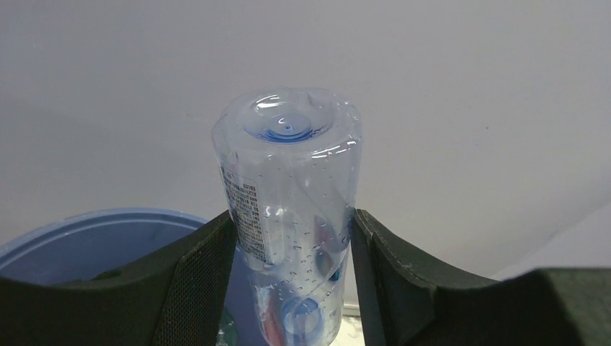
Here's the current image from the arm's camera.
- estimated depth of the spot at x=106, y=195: 38 centimeters
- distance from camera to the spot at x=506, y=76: 40 centimeters
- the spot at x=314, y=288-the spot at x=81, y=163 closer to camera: The spot at x=314, y=288
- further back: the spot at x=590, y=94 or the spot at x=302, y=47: The spot at x=590, y=94
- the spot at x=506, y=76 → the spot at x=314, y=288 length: 40 centimeters
